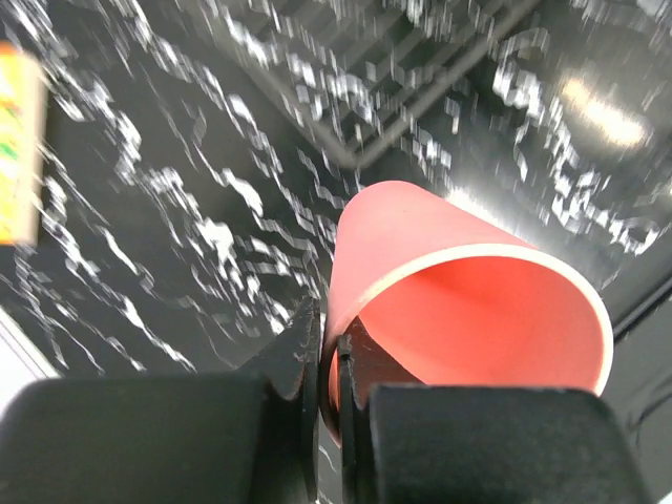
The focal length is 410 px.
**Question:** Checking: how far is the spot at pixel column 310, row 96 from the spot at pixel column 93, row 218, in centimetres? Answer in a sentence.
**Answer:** The direct distance between the spot at pixel column 310, row 96 and the spot at pixel column 93, row 218 works out to 26.5 centimetres.

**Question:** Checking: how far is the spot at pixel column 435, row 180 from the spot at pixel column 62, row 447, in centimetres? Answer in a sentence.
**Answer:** The direct distance between the spot at pixel column 435, row 180 and the spot at pixel column 62, row 447 works out to 38.0 centimetres.

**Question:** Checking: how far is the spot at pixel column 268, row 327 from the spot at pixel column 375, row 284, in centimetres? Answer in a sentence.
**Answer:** The direct distance between the spot at pixel column 268, row 327 and the spot at pixel column 375, row 284 works out to 32.2 centimetres.

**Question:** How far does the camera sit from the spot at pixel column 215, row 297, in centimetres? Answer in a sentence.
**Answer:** The camera sees the spot at pixel column 215, row 297 at a depth of 41.6 centimetres.

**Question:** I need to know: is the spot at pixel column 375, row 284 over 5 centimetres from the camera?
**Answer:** Yes.

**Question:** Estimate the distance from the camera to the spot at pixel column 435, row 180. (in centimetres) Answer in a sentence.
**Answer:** The camera sees the spot at pixel column 435, row 180 at a depth of 38.3 centimetres.

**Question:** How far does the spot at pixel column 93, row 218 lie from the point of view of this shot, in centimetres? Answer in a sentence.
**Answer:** The spot at pixel column 93, row 218 appears at a camera distance of 43.7 centimetres.

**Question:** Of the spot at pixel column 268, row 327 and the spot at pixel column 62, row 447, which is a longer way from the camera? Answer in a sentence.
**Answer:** For the spot at pixel column 268, row 327 versus the spot at pixel column 62, row 447, the deeper object is the spot at pixel column 268, row 327.

